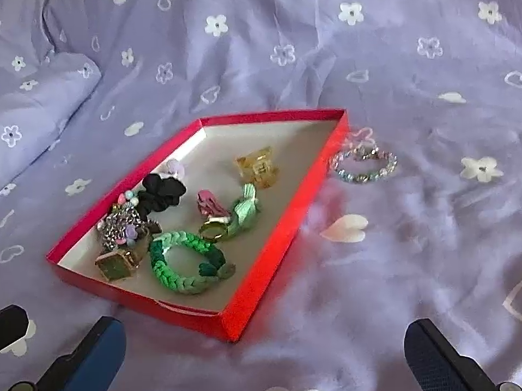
What's the grasp width for the black scrunchie in m?

Approx. 0.045 metres.

